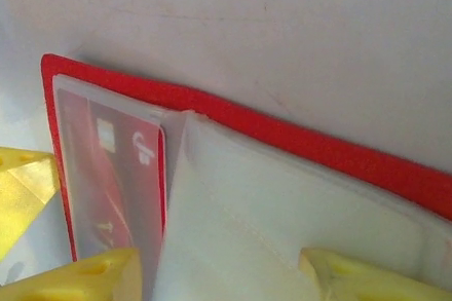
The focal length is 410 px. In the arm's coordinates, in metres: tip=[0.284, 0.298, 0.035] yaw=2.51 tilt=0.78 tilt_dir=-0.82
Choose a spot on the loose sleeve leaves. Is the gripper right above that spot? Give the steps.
Loose sleeve leaves: pixel (298, 216)
Spot straight below the gripper: (258, 240)
Gap right in the picture ~ 0.010 m
Gap up in the picture ~ 0.011 m
Picture right, in the arm's axes = (cos(yaw), sin(yaw)) = (cos(2.51), sin(2.51)) = (-0.807, 0.590)
Picture up, in the arm's axes = (-sin(yaw), cos(yaw)) = (-0.590, -0.807)
Move = gap right * picture right + gap up * picture up = 0.010 * (-0.807, 0.590) + 0.011 * (-0.590, -0.807) = (-0.015, -0.003) m
Goal = tip + move = (0.284, 0.298) + (-0.015, -0.003) = (0.269, 0.295) m
Length of the move = sqrt((-0.015)**2 + (-0.003)**2) = 0.015 m
Lined up (within 0.02 m)? 0.015 < 0.02, so yes
